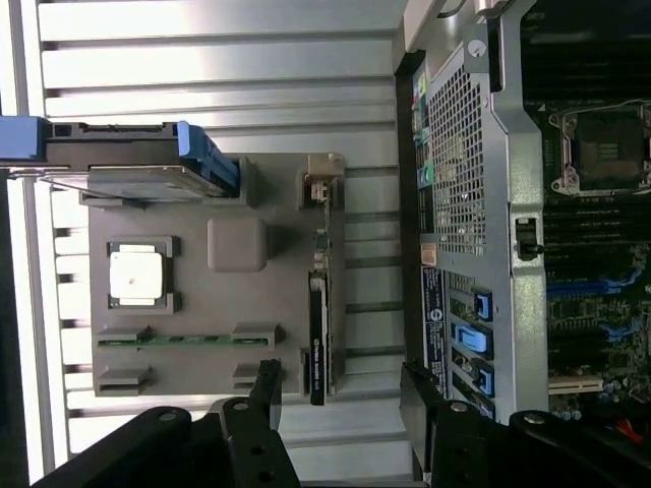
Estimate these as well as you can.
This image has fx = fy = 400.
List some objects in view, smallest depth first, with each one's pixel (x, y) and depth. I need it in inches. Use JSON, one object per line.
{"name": "open computer server chassis", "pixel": [525, 140], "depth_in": 7.3}
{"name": "green RAM stick", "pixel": [218, 341], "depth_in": 12.9}

